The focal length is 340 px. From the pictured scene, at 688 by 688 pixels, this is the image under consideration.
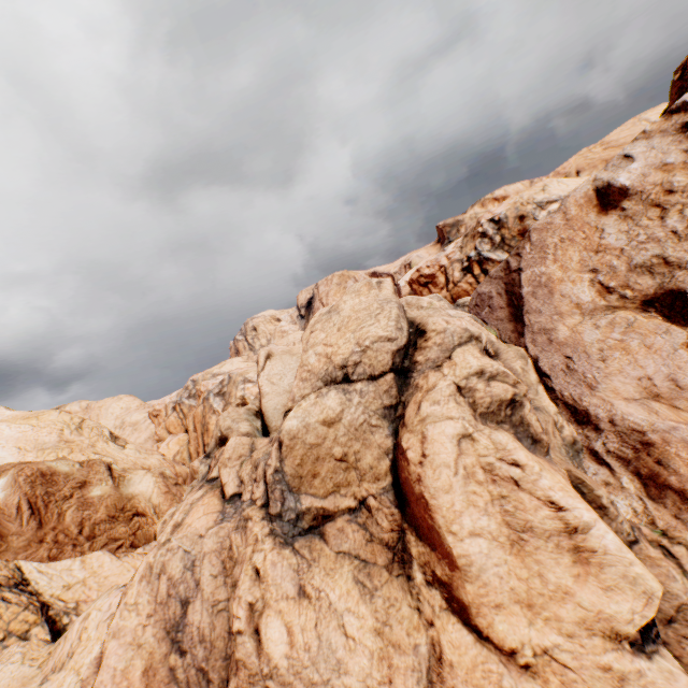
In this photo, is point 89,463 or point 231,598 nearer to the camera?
point 231,598

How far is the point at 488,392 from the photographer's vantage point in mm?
4898

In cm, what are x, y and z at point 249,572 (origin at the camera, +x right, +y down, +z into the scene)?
(-153, 370, 558)

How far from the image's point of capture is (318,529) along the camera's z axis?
617cm

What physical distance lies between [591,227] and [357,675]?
8.29 meters

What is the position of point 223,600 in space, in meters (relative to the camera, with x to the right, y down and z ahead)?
(-2.15, 4.55, 6.11)

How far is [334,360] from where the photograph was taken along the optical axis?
6301 mm

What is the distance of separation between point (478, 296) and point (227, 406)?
161 ft

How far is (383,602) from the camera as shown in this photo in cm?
484

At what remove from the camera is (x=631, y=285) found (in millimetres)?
5980

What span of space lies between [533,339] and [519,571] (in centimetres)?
429

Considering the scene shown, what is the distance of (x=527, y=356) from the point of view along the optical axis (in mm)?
6754

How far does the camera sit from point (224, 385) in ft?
184

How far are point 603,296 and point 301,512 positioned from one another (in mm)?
6695

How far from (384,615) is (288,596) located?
1.49 metres

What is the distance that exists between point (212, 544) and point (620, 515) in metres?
6.79

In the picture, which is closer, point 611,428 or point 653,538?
point 653,538

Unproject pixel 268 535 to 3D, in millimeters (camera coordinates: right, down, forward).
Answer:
(-1298, 3286, 5891)

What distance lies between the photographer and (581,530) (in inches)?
142

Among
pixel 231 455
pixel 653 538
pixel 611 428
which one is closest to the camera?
pixel 653 538

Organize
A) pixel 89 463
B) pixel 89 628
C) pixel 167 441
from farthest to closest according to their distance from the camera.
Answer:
pixel 167 441, pixel 89 463, pixel 89 628

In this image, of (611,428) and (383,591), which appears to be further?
(611,428)

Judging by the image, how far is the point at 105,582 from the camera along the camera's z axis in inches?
967
